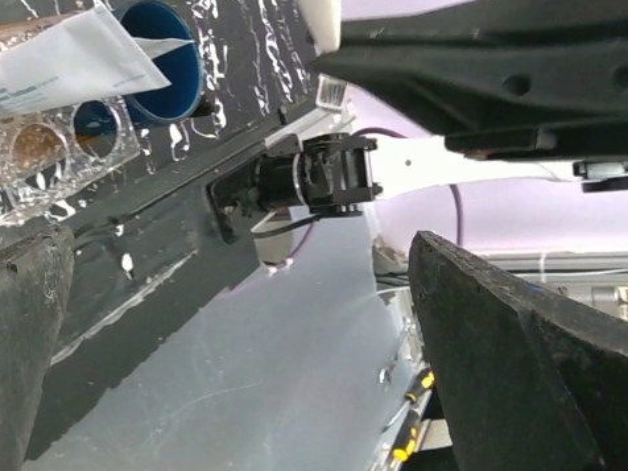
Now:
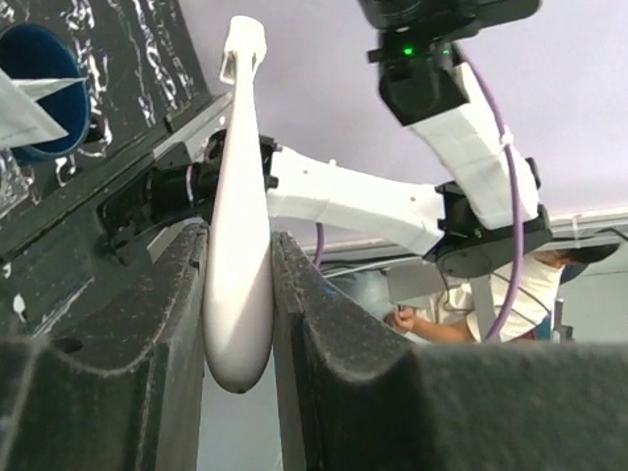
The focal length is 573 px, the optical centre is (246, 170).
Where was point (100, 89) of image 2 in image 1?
[219, 75]
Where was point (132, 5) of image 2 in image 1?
[255, 0]
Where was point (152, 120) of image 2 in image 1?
[266, 110]
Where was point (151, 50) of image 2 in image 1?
[270, 43]
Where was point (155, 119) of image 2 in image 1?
[269, 109]
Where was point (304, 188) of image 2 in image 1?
[409, 182]
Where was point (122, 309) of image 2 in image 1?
on the gripper
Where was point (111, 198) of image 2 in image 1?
[220, 178]
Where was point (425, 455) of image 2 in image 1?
on the gripper
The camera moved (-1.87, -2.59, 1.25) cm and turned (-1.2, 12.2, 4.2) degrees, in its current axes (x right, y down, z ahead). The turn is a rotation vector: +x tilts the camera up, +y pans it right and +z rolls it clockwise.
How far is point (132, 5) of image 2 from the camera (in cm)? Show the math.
In image 1: (255, 0)
Lens distortion: small
Corrected for the turn = (255, 0) rotated by (1.2, -12.2, -4.2) degrees = (118, -13)
Shift in y = -13 - 5 = -18 px
Pixels from centre = -13 - 170 = -183 px
Depth = (focal length * move down - pixels from centre * move ahead) / shift = (573 * (-2.59) - (-183) * 1.25) / (-18) = (-1484.07 - (-228.75)) / (-18) = -1255.32 / (-18) = 69.7 cm
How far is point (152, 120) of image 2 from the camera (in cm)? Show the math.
In image 1: (266, 110)
Lens distortion: small
Corrected for the turn = (266, 110) rotated by (1.2, -12.2, -4.2) degrees = (138, 100)
Shift in y = 100 - 120 = -20 px
Pixels from centre = 100 - 170 = -70 px
Depth = (focal length * move down - pixels from centre * move ahead) / shift = (573 * (-2.59) - (-70) * 1.25) / (-20) = (-1484.07 - (-87.5)) / (-20) = -1396.57 / (-20) = 69.8 cm
